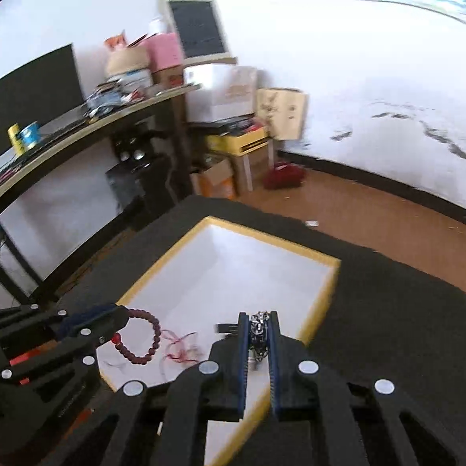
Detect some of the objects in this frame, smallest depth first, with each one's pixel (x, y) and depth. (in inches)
- red string: [181, 355], 13.9 in
- white box: [129, 82], 31.6 in
- white box: [227, 91], 43.5 in
- yellow box: [239, 145], 47.9 in
- red bag: [283, 174], 58.1 in

